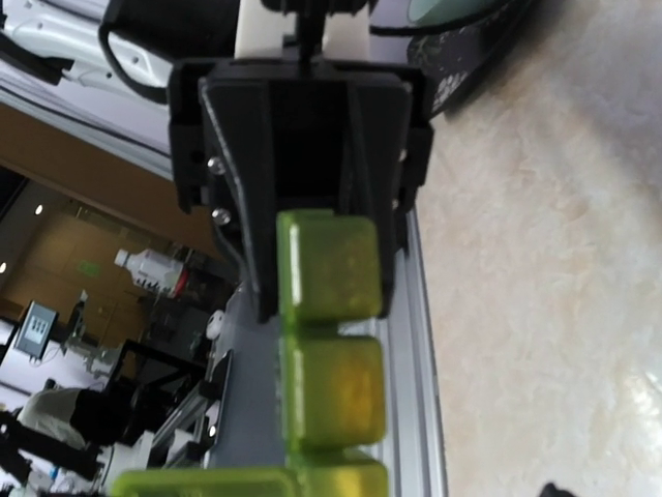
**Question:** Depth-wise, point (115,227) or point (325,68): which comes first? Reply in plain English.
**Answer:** It's point (325,68).

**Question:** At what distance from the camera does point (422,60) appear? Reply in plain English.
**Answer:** Point (422,60) sits about 22.3 inches away.

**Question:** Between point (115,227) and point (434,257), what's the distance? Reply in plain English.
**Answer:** Looks like 230.5 inches.

